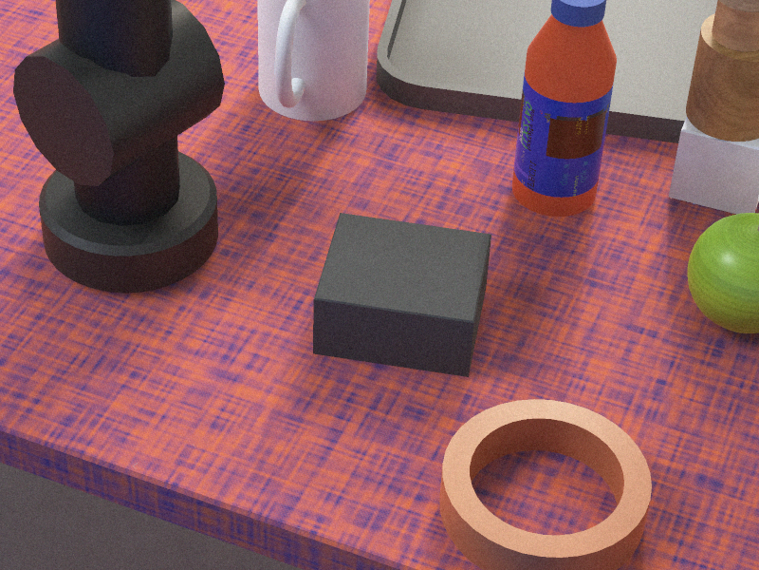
Find the depth of the mug at <313, 56>. Answer in centimeters. Just the number. 106.7
need distance the spot at pixel <694, 25> to the box at <401, 294>
Answer in centimeters. Just the number. 38.3
How far is the bottle at <564, 110> from me, looking through this camera, in centimeters? Just the number. 98.7
What is the distance between the camera and the box at <401, 294>, in centimeters? Just the number. 92.2
Depth to the spot at pixel <442, 149>, please. Answer in centimeters. Just the number. 108.3
Say the depth of the spot at pixel <503, 29>. Answer in centimeters. Just the number. 117.8
depth of the spot at pixel <731, 252>
Answer in centimeters. Just the number. 93.3
